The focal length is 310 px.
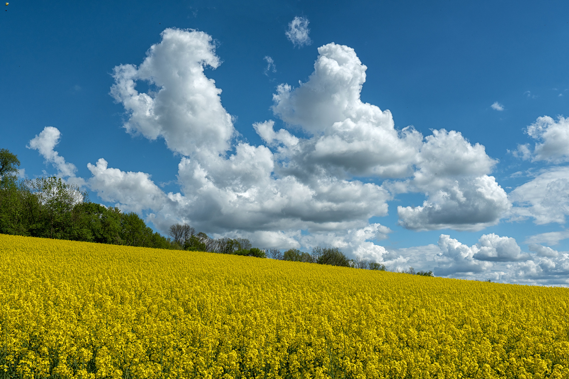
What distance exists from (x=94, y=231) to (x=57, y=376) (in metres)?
53.5

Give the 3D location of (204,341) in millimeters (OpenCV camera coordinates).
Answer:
(-2110, 4012, 8203)

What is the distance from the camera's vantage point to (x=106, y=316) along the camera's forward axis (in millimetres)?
10688

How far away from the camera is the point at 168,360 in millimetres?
7711

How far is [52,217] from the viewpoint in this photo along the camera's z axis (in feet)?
162

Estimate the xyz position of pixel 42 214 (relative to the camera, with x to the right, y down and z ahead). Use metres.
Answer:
(-38.31, 4.03, 49.44)

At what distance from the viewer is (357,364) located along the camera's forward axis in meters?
7.60

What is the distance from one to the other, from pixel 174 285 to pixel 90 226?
147 ft

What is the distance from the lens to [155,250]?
3775 cm

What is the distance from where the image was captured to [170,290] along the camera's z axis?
16297 mm

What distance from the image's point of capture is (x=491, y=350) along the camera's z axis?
9992 millimetres

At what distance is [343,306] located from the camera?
44.8 ft

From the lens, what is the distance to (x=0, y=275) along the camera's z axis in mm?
15914

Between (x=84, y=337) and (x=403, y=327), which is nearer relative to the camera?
(x=84, y=337)

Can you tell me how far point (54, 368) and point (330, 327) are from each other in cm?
735

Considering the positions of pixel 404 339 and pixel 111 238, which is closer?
pixel 404 339

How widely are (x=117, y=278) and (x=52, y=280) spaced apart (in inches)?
117

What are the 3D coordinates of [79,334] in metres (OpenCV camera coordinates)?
(-5.44, 3.86, 8.29)

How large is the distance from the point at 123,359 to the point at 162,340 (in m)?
1.02

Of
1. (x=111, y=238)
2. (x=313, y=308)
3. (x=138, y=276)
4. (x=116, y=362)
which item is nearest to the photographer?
(x=116, y=362)

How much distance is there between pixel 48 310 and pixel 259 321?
678 centimetres

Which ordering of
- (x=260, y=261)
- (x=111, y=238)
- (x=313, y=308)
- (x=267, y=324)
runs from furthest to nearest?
(x=111, y=238) > (x=260, y=261) > (x=313, y=308) > (x=267, y=324)

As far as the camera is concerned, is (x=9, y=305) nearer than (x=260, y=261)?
Yes
